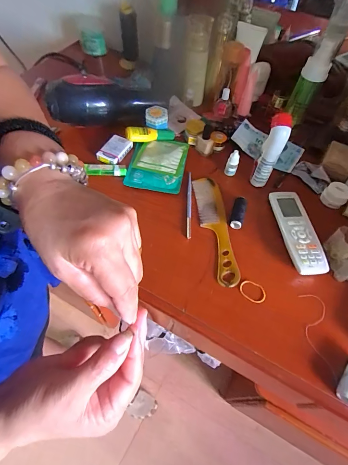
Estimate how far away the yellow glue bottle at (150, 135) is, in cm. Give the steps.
Opposite edges: (125, 133), (175, 136)
True span across the view ~ 10.0 cm
Span in pixels = sqrt((175 - 125)**2 + (136 - 133)**2) = 50 px
Focal length ~ 270 px
Distance from the camera = focal length * true span / span in pixels = 270 * 10.0 / 50 = 54.0 cm
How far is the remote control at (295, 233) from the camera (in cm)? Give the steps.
Opposite edges: (281, 192), (315, 275)
True span across the view ~ 14.7 cm
Span in pixels = sqrt((315 - 281)**2 + (275 - 192)**2) = 90 px
Distance from the camera = focal length * true span / span in pixels = 270 * 14.7 / 90 = 44.1 cm
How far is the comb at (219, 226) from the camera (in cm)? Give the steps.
Opposite edges: (203, 177), (229, 288)
True span across the view ~ 18.9 cm
Span in pixels = sqrt((229 - 203)**2 + (288 - 177)**2) = 114 px
Distance from the camera = focal length * true span / span in pixels = 270 * 18.9 / 114 = 44.8 cm
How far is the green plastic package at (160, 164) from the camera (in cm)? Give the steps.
Opposite edges: (128, 167), (185, 167)
True span across the view ~ 10.9 cm
Span in pixels = 185 - 128 = 57 px
Distance from the camera = focal length * true span / span in pixels = 270 * 10.9 / 57 = 51.6 cm
